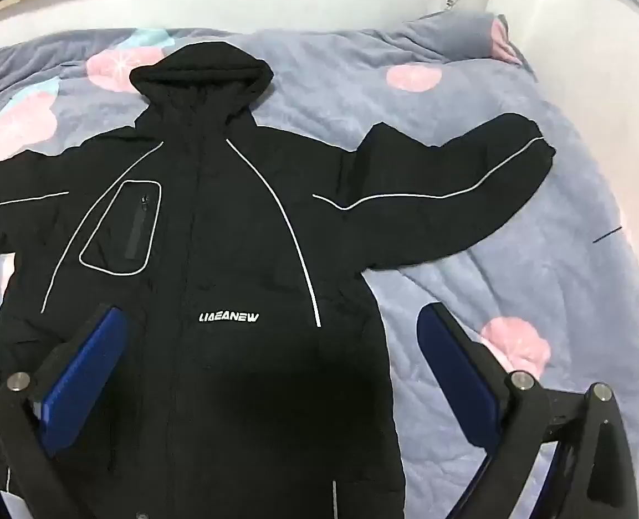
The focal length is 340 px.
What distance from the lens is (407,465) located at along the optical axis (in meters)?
0.310

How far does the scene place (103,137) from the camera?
46.0 cm

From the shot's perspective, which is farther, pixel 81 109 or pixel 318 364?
pixel 81 109

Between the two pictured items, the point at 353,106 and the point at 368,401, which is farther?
the point at 353,106

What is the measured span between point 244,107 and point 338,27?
414 mm

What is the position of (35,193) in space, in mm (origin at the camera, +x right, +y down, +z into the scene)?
(-428, -90, 381)

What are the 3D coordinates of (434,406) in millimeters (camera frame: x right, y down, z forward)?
(132, 165, 344)

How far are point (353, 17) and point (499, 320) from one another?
0.759 m

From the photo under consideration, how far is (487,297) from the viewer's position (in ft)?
1.326

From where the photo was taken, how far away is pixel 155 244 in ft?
1.274

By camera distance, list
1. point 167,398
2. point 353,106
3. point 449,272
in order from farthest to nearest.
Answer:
1. point 353,106
2. point 449,272
3. point 167,398

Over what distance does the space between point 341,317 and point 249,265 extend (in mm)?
123

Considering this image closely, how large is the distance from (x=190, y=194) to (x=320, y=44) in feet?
1.548

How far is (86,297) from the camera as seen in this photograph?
0.334 metres

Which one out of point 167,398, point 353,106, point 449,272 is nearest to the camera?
point 167,398

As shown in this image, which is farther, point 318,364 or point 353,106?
point 353,106

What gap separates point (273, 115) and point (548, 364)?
0.581 metres

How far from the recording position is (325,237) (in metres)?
0.426

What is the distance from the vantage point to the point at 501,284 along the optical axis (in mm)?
406

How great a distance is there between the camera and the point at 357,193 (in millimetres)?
448

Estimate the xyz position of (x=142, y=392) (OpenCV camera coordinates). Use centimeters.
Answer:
(-17.3, 14.1, 29.5)

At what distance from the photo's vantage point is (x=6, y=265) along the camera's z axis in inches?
12.56

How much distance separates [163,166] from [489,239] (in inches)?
18.86
